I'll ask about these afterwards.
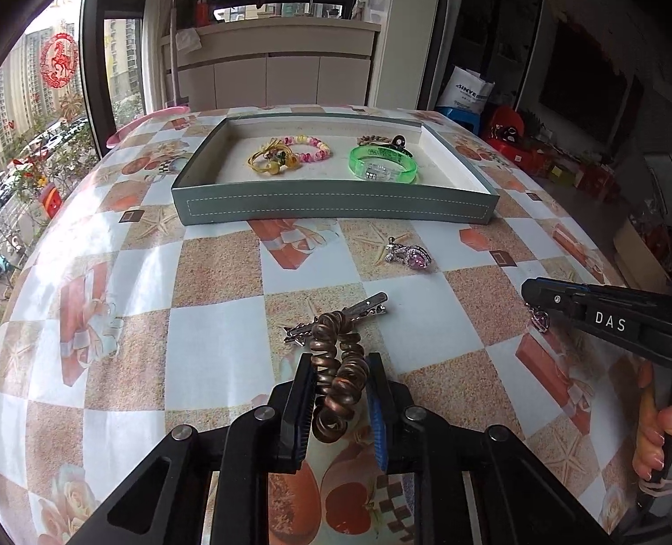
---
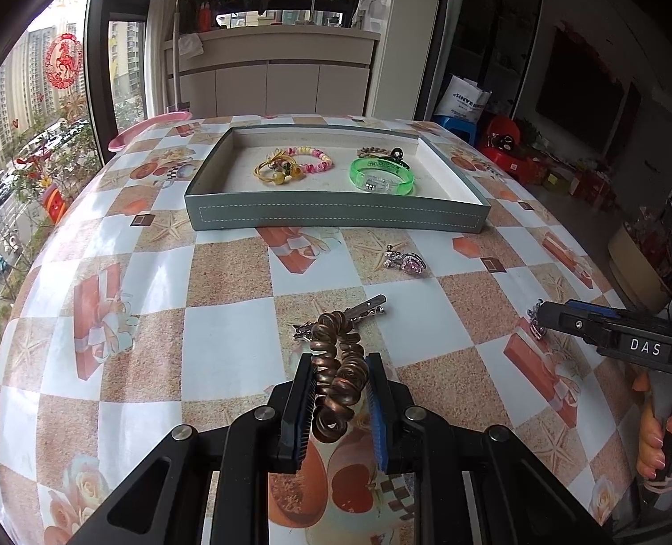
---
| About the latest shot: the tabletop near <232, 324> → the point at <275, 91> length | 156.1cm |
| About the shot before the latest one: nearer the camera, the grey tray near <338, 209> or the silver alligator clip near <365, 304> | The silver alligator clip |
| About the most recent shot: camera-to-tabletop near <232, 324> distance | 16.3cm |
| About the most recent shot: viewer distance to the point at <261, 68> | 114.8cm |
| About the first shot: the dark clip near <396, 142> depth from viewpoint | 31.3cm |
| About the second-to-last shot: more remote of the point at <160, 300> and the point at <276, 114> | The point at <276, 114> |
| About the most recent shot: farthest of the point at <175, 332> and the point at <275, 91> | The point at <275, 91> |
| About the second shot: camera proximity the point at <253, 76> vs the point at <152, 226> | The point at <152, 226> |
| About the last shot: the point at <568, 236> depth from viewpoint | 30.5cm |
